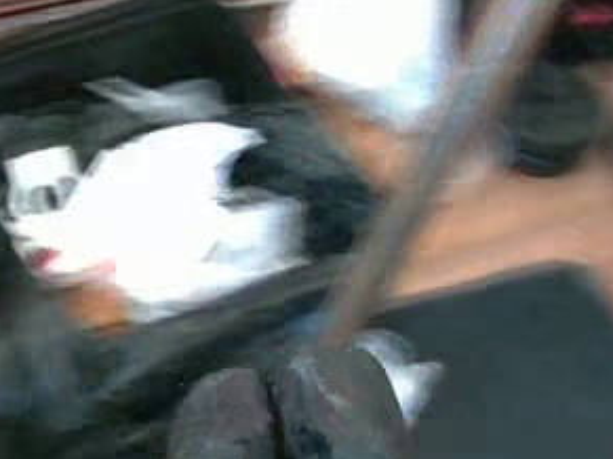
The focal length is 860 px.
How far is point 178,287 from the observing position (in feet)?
2.753

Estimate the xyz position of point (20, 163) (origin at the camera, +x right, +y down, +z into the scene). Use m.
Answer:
(-0.306, -0.071, 0.890)

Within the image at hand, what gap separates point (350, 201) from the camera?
88.6cm

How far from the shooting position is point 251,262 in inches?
33.53

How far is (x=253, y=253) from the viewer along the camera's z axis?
854 mm

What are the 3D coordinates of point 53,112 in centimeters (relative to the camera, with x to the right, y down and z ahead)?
(-27.6, -12.8, 91.4)

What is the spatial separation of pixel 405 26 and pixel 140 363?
636 millimetres

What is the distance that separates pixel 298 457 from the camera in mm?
79

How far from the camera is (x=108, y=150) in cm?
89.8

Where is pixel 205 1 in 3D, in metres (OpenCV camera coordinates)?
(-0.113, -0.253, 0.948)

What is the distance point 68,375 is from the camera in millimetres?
722

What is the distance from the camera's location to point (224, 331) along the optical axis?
2.658 feet

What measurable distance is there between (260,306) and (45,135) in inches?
12.02

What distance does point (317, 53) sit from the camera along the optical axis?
1.206 meters
